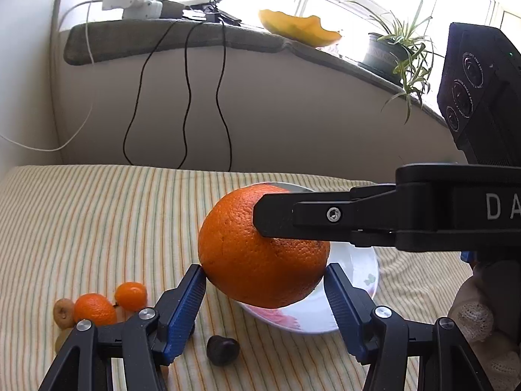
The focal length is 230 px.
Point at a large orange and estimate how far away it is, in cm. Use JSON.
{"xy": [258, 270], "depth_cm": 10.0}
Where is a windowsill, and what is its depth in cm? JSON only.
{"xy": [114, 39], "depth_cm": 23.0}
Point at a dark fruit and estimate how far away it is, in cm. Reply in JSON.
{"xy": [222, 349], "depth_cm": 14.0}
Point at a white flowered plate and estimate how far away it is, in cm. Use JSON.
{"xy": [310, 307], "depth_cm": 19.0}
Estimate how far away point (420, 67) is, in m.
0.34
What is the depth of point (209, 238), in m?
0.11
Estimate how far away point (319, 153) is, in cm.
49.5
